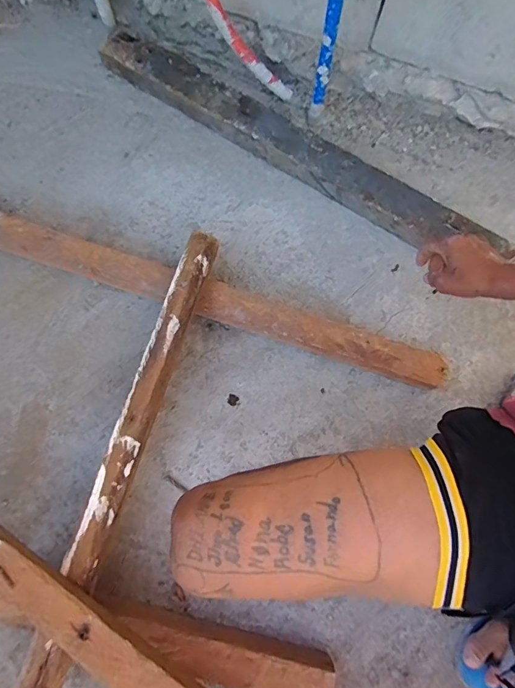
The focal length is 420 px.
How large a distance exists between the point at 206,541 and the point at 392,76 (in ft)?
2.424

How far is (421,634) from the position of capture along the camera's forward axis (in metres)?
0.578

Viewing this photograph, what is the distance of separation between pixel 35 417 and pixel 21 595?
24.7 cm

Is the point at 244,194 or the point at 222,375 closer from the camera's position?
the point at 222,375

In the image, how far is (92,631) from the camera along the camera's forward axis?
18.54 inches

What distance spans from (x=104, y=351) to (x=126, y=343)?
0.037m

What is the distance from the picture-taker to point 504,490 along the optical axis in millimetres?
372

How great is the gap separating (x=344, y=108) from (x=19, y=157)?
576 millimetres

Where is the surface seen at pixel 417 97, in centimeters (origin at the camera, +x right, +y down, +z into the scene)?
(26.4, -40.7, 70.9)

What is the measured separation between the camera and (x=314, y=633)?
1.905 ft

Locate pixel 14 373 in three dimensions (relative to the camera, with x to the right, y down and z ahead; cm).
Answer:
(-37.6, 4.6, 65.5)

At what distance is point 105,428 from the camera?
0.631 m

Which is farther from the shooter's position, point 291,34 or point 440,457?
point 291,34

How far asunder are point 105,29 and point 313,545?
92.3 centimetres

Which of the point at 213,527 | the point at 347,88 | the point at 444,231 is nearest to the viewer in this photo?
the point at 213,527

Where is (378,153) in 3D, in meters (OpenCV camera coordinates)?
(0.212, -0.331, 0.748)

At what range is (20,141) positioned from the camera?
0.754 meters

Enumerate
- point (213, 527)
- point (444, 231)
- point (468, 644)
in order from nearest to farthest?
point (213, 527) < point (468, 644) < point (444, 231)

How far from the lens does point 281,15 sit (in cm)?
68.7

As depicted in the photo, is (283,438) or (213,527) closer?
(213,527)

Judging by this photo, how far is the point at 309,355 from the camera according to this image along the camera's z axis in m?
0.663

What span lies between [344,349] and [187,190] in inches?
15.10

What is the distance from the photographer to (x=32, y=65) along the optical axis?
783 millimetres
